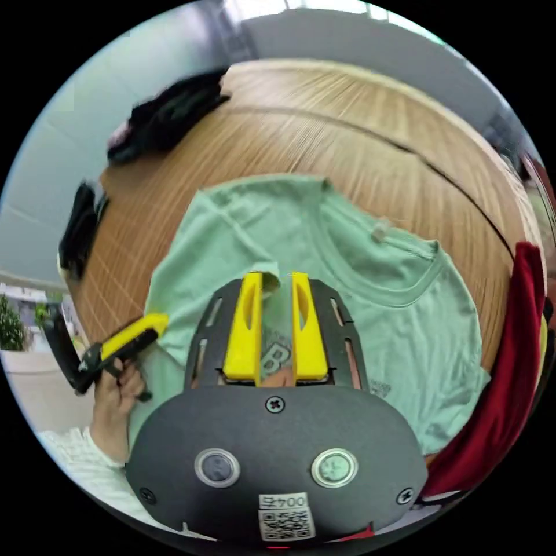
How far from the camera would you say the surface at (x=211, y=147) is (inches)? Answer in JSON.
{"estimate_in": 11.8}

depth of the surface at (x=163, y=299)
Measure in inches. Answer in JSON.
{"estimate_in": 9.8}

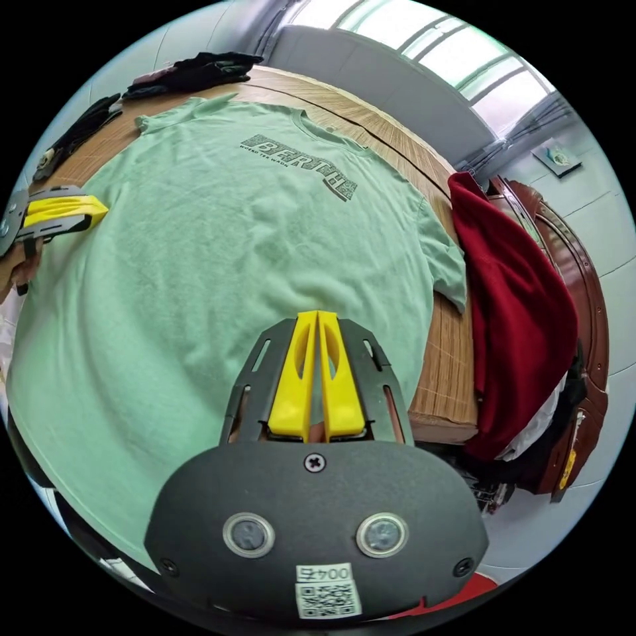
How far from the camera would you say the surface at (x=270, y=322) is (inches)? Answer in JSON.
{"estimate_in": 8.4}

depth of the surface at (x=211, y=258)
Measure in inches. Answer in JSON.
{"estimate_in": 7.8}

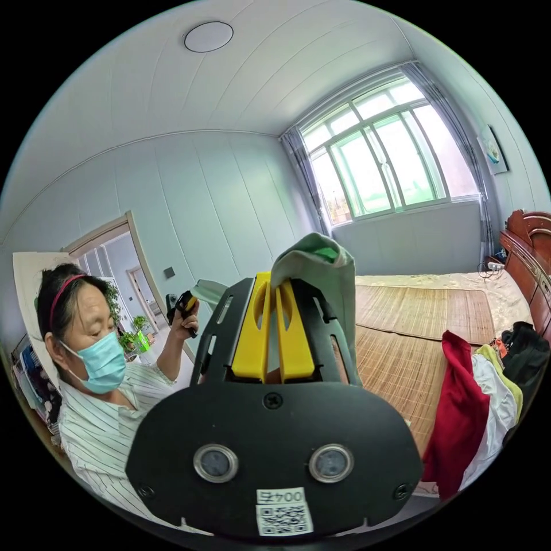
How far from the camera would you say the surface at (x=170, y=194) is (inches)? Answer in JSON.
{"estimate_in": 75.7}

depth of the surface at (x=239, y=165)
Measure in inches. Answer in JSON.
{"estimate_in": 99.9}

